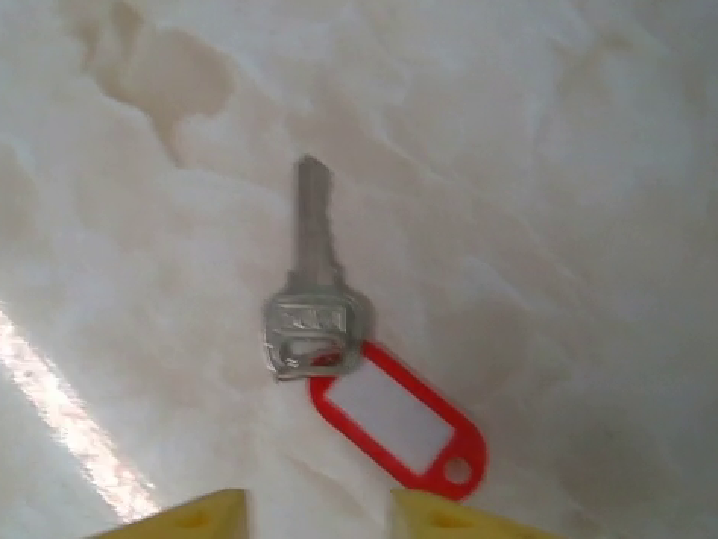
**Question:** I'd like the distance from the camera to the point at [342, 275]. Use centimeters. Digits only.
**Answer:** 14.8

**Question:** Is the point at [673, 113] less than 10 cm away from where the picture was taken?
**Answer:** No

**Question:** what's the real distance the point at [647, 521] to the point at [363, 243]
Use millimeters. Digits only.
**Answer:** 96

